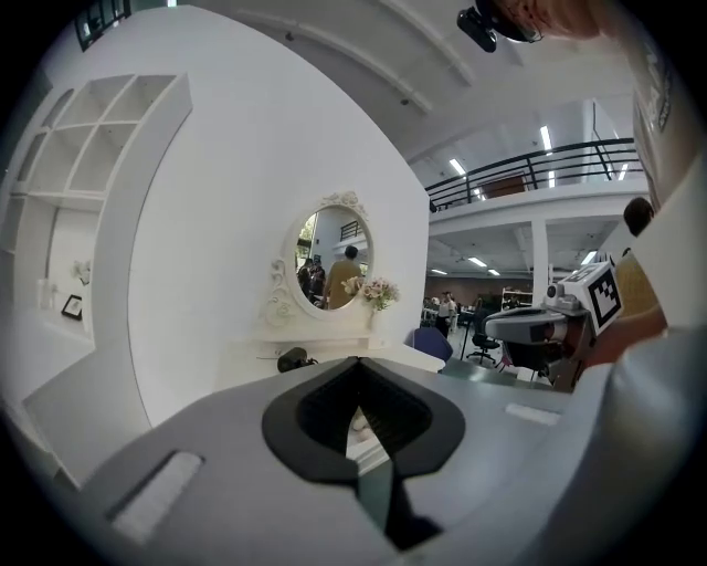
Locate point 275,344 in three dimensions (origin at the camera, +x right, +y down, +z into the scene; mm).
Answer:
(-314, 248, 591)

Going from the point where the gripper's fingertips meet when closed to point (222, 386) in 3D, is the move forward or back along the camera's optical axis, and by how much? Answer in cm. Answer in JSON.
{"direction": "forward", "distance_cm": 25.0}

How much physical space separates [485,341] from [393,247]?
363.8cm

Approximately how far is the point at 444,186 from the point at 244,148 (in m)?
4.25

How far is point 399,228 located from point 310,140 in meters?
0.80

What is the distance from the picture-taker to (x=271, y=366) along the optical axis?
53.8 cm

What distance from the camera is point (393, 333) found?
1173mm

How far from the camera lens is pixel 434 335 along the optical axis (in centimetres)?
129.5

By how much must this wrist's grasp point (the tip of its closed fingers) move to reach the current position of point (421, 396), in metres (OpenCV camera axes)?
(0.017, -0.009, -0.056)

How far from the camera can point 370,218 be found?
97.4cm

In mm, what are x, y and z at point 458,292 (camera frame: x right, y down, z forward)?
(4147, 463, 6099)

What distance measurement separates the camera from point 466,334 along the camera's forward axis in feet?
9.68

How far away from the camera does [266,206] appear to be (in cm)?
66.9

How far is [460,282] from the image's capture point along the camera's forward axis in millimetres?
6156

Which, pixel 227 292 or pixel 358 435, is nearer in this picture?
pixel 358 435

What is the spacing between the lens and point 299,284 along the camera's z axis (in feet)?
2.52

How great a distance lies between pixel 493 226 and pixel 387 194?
98.79 inches

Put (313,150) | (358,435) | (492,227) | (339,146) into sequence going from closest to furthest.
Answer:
1. (358,435)
2. (313,150)
3. (339,146)
4. (492,227)

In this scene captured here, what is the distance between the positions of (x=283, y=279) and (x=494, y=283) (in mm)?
7554

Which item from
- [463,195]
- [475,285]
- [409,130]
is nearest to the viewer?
[463,195]

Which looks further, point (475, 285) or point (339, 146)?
point (475, 285)

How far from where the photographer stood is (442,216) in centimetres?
312.4

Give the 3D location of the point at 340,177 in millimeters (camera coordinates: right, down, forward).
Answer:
(-88, -595, 866)

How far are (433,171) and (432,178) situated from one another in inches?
8.89

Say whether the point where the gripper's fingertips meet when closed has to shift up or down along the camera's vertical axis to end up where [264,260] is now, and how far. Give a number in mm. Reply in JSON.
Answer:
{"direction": "up", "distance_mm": 145}

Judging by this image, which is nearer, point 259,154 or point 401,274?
point 259,154

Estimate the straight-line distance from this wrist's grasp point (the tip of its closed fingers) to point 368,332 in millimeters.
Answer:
829
